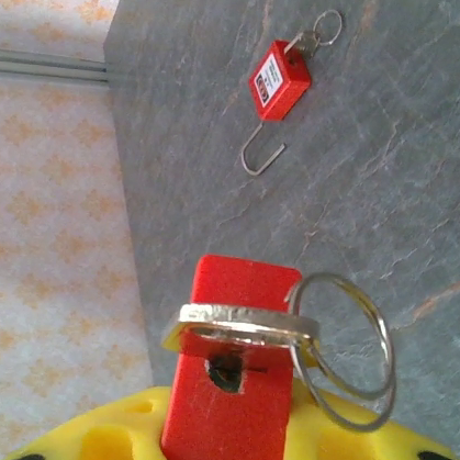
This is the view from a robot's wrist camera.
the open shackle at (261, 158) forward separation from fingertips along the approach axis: 11.8 in
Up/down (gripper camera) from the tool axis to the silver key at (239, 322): up
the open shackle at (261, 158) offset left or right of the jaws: 1.2 in to the right
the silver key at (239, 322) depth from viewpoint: 2.5 in
